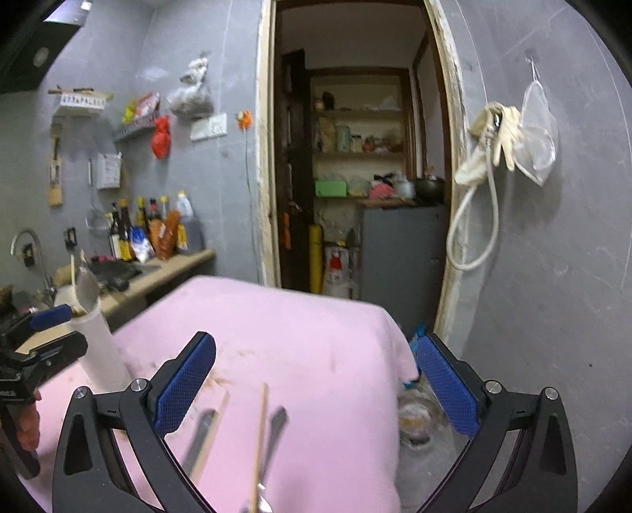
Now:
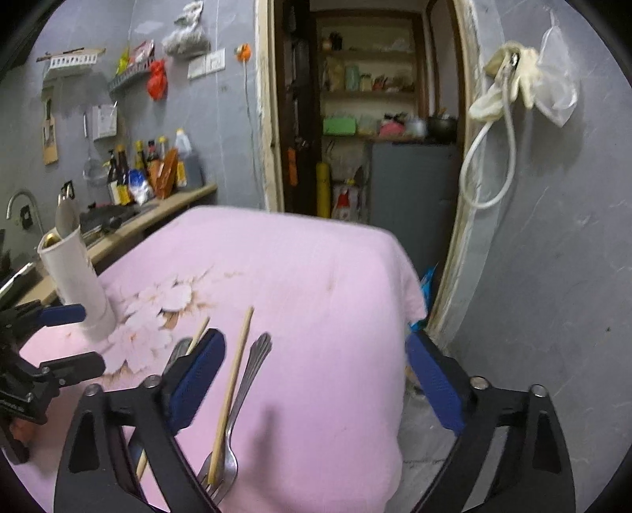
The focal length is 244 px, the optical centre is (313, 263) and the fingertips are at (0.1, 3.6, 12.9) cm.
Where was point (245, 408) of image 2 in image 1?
[272, 469]
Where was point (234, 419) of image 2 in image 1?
[264, 477]
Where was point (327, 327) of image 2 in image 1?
[334, 401]
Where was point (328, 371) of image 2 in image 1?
[338, 438]
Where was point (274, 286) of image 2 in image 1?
[284, 365]
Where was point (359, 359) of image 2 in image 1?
[362, 427]
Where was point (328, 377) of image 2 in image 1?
[338, 442]
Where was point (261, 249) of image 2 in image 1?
[269, 328]
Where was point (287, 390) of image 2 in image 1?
[306, 454]
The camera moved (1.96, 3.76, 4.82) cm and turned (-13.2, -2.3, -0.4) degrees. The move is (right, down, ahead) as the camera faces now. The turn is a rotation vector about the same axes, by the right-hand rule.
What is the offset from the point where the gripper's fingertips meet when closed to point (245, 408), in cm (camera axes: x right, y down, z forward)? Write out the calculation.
Match in image 1: (272, 469)
Lens distortion: large, but it has little effect on this depth
Without the rotation = (272, 469) rotated by (13.2, 2.3, 0.4) degrees = (286, 386)
Shift in x = 286 - 245 = 41 px
Pixels from centre = 286 - 313 = -27 px
Depth = (focal length * move right - pixels from centre * move ahead) / shift = (244 * 1.96 - (-27) * 4.82) / 41 = (478.24 - (-130.14)) / 41 = 608.38 / 41 = 14.8 cm
Right of the camera: about -4.9 cm
Down from the camera: about 10.5 cm
Offset = (right, down, depth) - fingertips = (-4.9, 10.5, 14.8) - (0.1, 3.6, 12.9) = (-5.0, 6.9, 1.9) cm
Is that point where the fingertips would close? no
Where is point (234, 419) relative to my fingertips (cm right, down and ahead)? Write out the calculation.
Match in image 1: (264, 477)
Lens distortion: large, but it has little effect on this depth
Without the rotation = (264, 477) rotated by (13.2, 2.3, 0.4) degrees = (280, 392)
Shift in x = 280 - 234 = 46 px
Pixels from centre = 280 - 313 = -33 px
Depth = (focal length * move right - pixels from centre * move ahead) / shift = (244 * 1.96 - (-33) * 4.82) / 46 = (478.24 - (-159.06)) / 46 = 637.3 / 46 = 13.9 cm
Right of the camera: about -5.6 cm
Down from the camera: about 11.0 cm
Offset = (right, down, depth) - fingertips = (-5.6, 11.0, 13.9) - (0.1, 3.6, 12.9) = (-5.7, 7.4, 1.0) cm
Is that point where the fingertips would close? no
